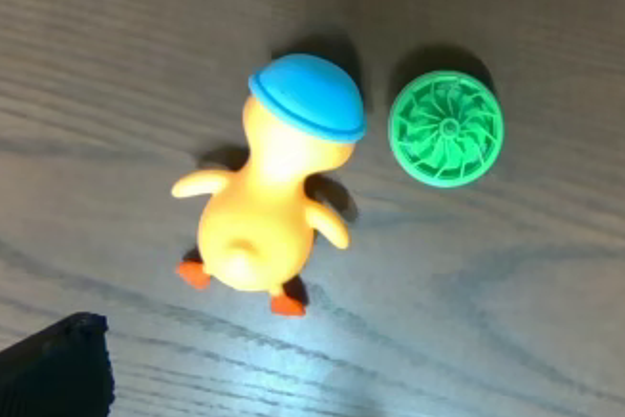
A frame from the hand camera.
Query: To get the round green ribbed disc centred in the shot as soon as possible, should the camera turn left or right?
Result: right
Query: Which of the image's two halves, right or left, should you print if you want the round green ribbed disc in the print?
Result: right
